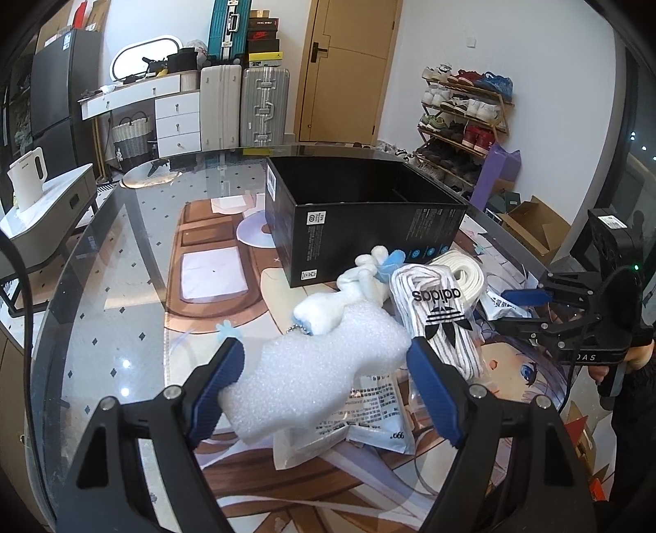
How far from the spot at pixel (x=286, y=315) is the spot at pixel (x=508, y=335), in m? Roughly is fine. 0.20 metres
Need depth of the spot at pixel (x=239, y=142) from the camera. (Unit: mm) 1673 millimetres
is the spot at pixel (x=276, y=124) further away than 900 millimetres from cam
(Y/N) Y
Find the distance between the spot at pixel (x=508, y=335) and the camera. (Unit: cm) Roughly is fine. 19 centimetres
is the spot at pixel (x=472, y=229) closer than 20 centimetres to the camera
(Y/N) N
